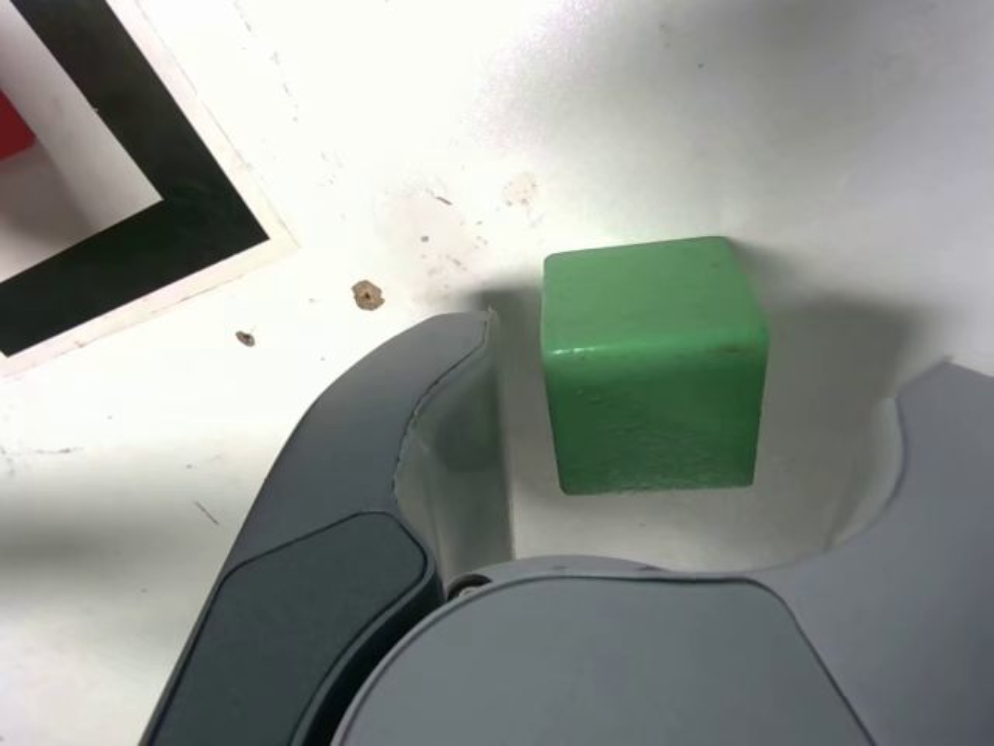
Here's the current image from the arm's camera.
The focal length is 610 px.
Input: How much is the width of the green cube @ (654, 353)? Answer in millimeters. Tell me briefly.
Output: The green cube @ (654, 353) is roughly 38 mm across.
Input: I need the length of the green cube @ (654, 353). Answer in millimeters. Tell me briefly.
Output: The true length of the green cube @ (654, 353), not its pixel size, is 54 mm.
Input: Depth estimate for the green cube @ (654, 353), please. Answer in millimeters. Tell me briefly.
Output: The distance from the camera to the green cube @ (654, 353) is 105 mm.
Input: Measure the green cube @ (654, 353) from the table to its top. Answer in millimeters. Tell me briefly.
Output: In this pose, the height of the green cube @ (654, 353) is 47 mm.
